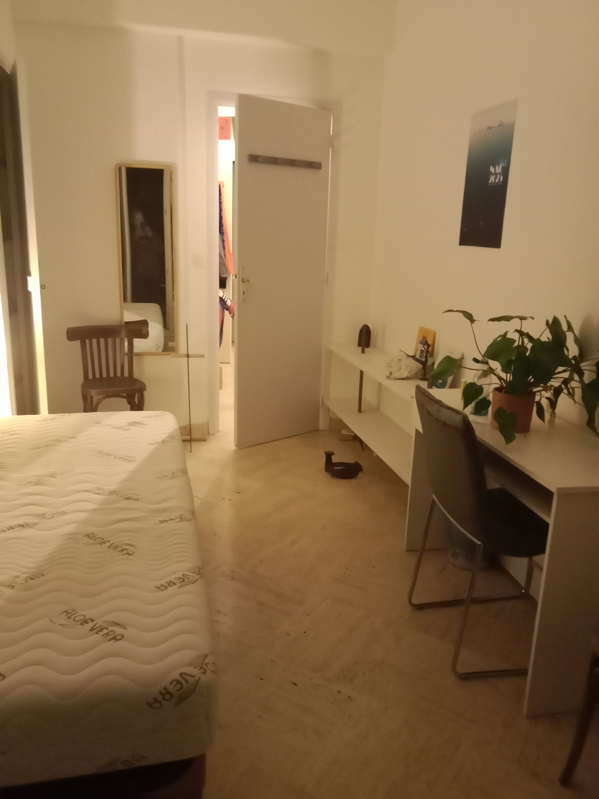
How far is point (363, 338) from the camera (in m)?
3.612
